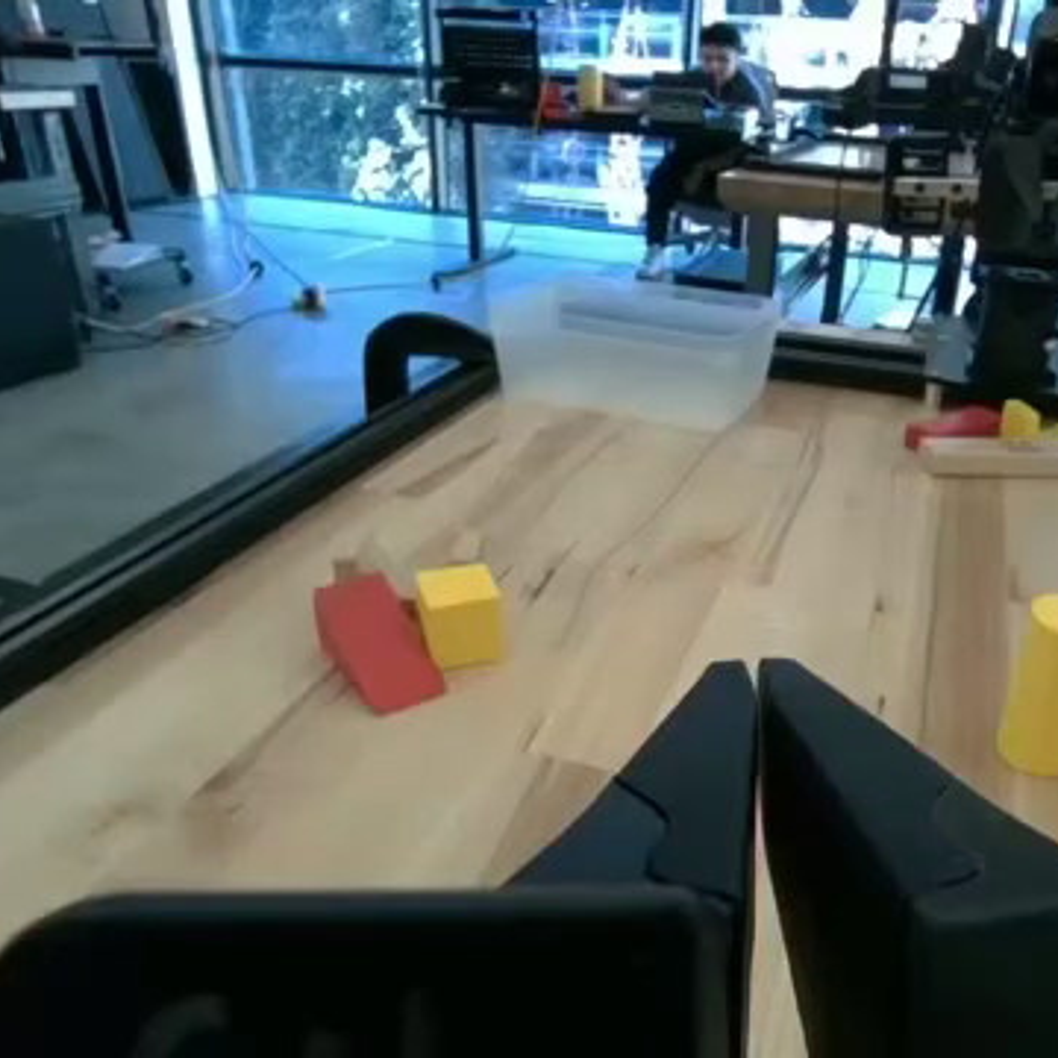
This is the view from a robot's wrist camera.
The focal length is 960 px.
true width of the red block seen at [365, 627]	3 centimetres
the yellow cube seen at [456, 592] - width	3 centimetres
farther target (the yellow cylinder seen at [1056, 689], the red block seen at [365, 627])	the red block
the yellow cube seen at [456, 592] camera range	38 centimetres
